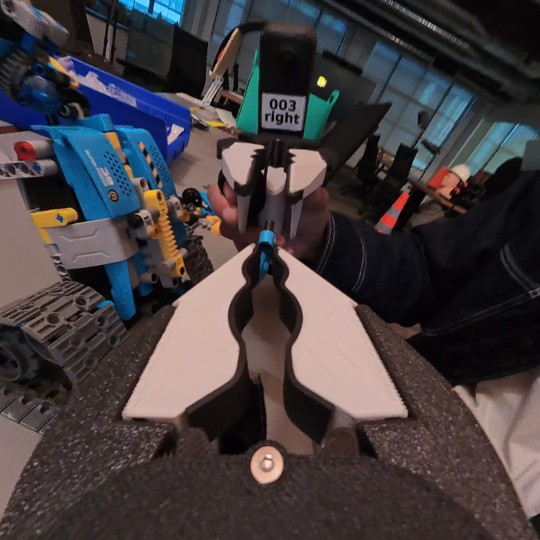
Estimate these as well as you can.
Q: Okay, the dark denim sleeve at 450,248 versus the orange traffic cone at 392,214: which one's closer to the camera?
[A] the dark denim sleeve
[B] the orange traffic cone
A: [A] the dark denim sleeve
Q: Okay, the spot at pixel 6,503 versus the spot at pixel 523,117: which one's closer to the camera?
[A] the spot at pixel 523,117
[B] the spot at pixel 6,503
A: [B] the spot at pixel 6,503
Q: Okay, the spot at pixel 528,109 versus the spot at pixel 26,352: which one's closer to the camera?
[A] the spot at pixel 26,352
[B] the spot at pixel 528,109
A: [A] the spot at pixel 26,352
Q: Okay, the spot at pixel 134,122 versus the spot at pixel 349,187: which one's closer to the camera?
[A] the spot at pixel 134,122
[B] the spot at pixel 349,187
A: [A] the spot at pixel 134,122
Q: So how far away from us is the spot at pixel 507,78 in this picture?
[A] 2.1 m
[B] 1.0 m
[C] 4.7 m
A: [C] 4.7 m
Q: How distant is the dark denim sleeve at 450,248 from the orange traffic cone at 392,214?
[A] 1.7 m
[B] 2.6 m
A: [A] 1.7 m
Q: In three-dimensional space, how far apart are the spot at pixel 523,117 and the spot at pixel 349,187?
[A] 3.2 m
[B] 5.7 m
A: [A] 3.2 m
